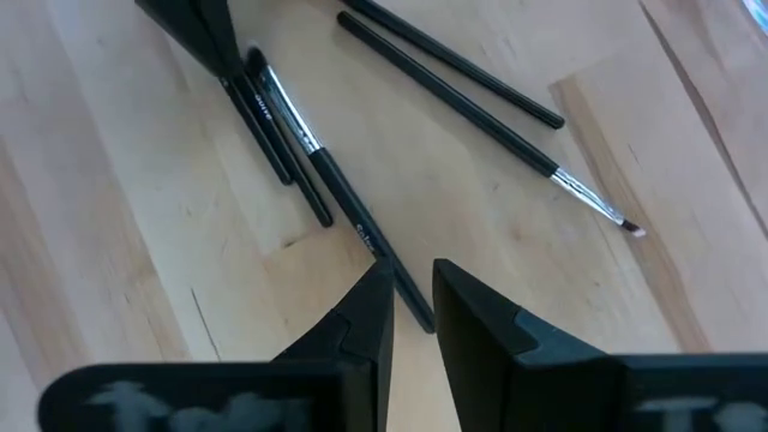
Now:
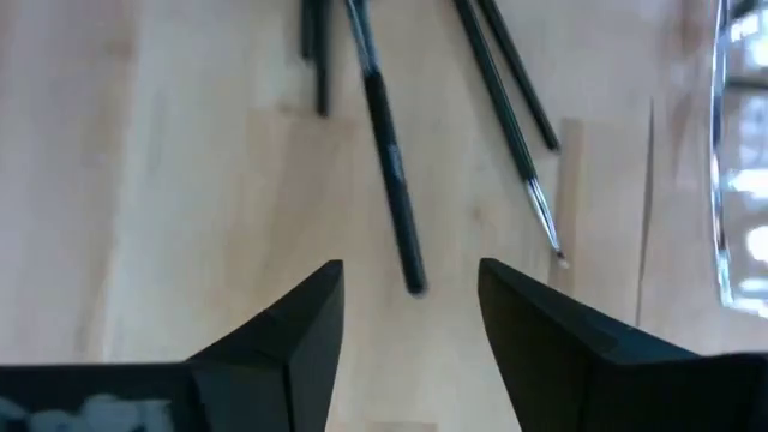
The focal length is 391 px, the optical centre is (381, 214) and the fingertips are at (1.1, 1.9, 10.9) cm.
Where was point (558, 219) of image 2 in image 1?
[605, 188]
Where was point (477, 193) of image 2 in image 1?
[505, 212]
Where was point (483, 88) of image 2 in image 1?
[450, 111]
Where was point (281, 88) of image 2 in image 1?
[279, 225]
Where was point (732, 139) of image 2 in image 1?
out of view
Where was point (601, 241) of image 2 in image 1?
[671, 182]
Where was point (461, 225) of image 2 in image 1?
[505, 250]
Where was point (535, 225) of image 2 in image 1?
[583, 208]
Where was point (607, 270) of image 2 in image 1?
[696, 210]
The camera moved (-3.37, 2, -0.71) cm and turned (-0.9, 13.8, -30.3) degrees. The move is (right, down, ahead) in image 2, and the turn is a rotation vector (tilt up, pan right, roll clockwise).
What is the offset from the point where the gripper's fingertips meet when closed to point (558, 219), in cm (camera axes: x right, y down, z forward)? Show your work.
Match in image 1: (605, 188)
Lens distortion: small
With the camera's turn undone = (605, 188) rotated by (0.9, -13.8, 30.3) degrees = (483, 267)
Disparity in x = 483 - 558 = -75 px
Pixels from centre = 483 - 381 = 102 px
Depth = (focal length × move right - pixels from centre × move ahead) / disparity = (391 × (-3.37) - 102 × (-0.71)) / (-75) = (-1317.67 - (-72.42)) / (-75) = -1245.25 / (-75) = 16.6 cm
Right of the camera = (x - centre x) × depth / focal length = (558 - 381) × 16.6 / 391 = 7.5 cm
Down from the camera = (y - centre y) × depth / focal length = (219 - 214) × 16.6 / 391 = 0.2 cm
Offset = (right, down, depth) - fingertips = (7.5, 0.2, 16.6) - (1.1, 1.9, 10.9) = (6.4, -1.7, 5.7) cm
Would closing now pinch that exact spot? no
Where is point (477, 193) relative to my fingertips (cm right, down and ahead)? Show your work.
Match in image 1: (505, 212)
Lens distortion: small
With the camera's turn undone = (505, 212) rotated by (0.9, -13.8, 30.3) degrees = (398, 243)
Disparity in x = 398 - 477 = -79 px
Pixels from centre = 398 - 381 = 17 px
Depth = (focal length × move right - pixels from centre × move ahead) / disparity = (391 × (-3.37) - 17 × (-0.71)) / (-79) = (-1317.67 - (-12.07)) / (-79) = -1305.6 / (-79) = 16.5 cm
Right of the camera = (x - centre x) × depth / focal length = (477 - 381) × 16.5 / 391 = 4.1 cm
Down from the camera = (y - centre y) × depth / focal length = (193 - 214) × 16.5 / 391 = -0.9 cm
Offset = (right, down, depth) - fingertips = (4.1, -0.9, 16.5) - (1.1, 1.9, 10.9) = (3.0, -2.8, 5.6) cm
Would closing now pinch that exact spot? no
